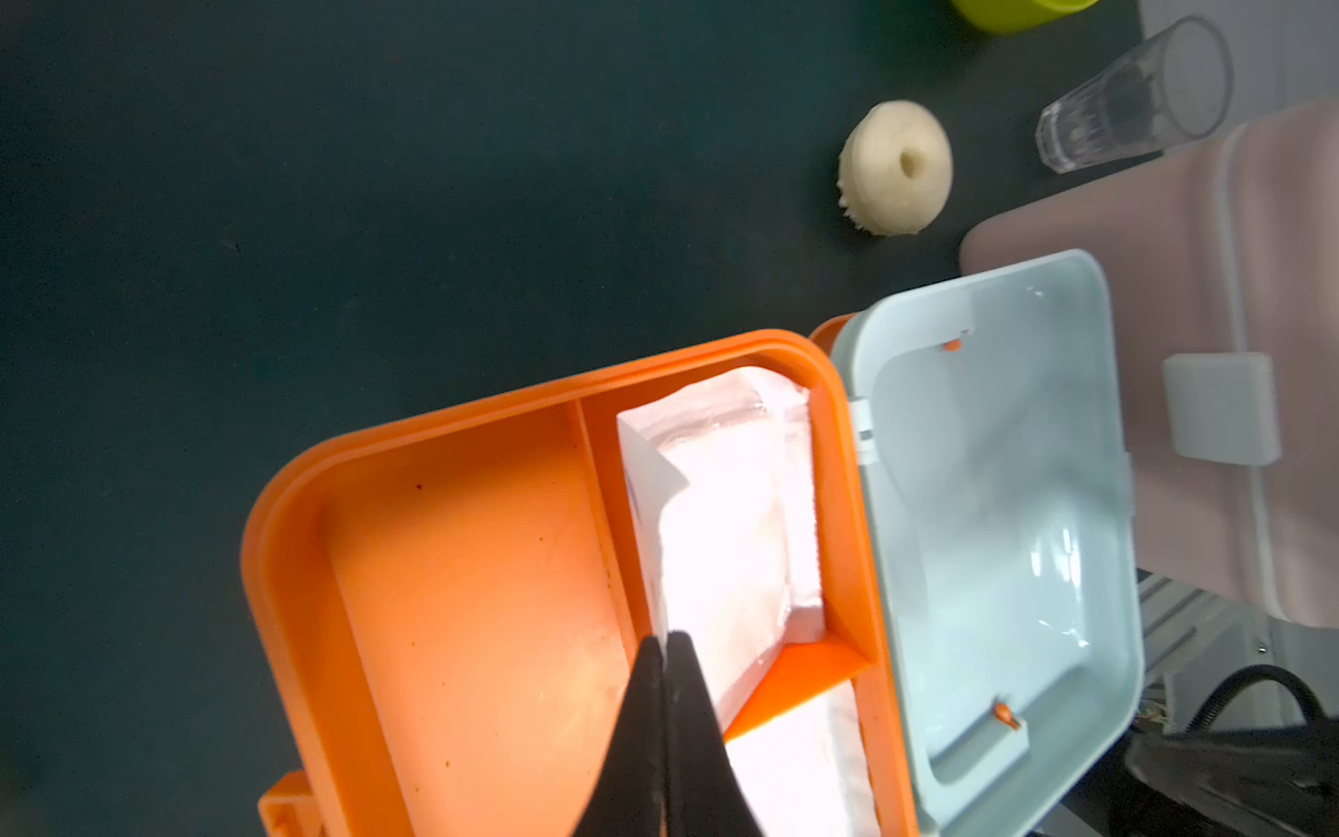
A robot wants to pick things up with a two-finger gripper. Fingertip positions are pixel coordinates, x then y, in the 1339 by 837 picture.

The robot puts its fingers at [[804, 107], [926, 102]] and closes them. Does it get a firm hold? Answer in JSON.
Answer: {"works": false, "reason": "slips"}

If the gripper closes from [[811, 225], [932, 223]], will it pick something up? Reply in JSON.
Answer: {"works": false, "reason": "slips"}

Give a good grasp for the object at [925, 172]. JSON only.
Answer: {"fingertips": [[865, 259], [878, 98]]}

